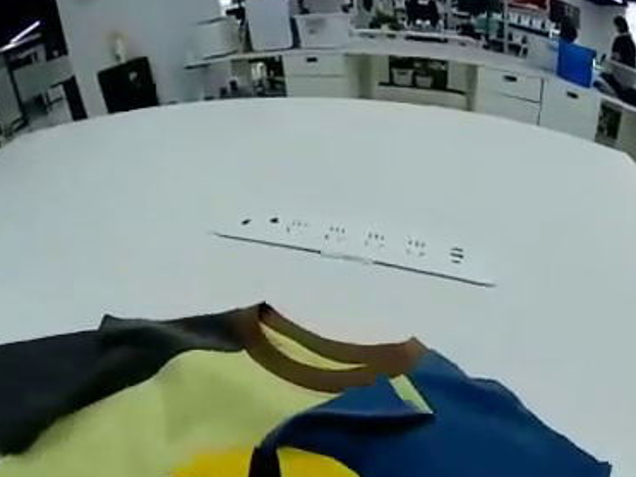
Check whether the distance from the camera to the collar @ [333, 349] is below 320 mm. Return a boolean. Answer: True
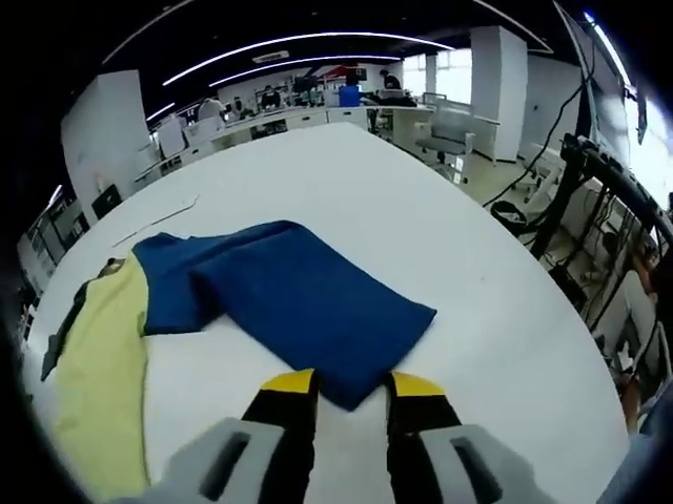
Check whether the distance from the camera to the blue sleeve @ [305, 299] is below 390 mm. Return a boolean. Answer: True
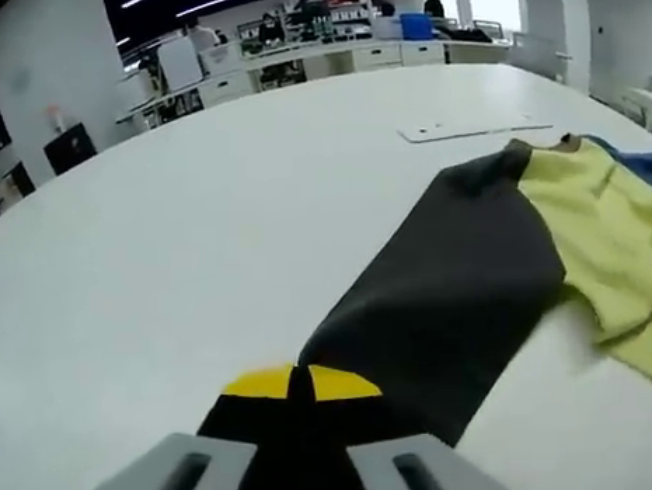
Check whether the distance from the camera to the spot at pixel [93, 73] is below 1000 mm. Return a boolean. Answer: False
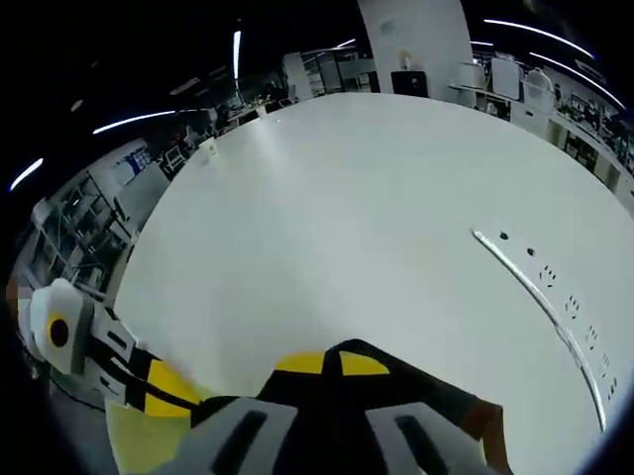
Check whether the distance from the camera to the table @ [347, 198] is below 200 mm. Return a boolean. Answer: False
